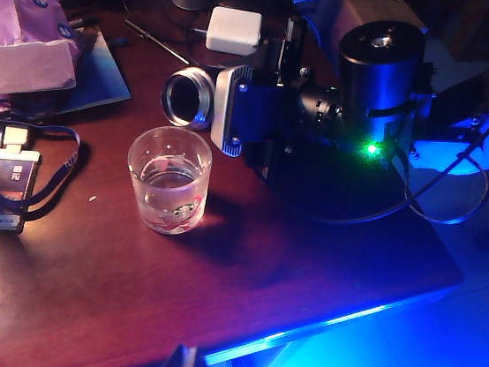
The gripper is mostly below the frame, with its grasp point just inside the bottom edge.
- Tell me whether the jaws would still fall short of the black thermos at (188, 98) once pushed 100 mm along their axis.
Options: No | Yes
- Yes
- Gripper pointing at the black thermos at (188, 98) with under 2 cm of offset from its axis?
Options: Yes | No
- No
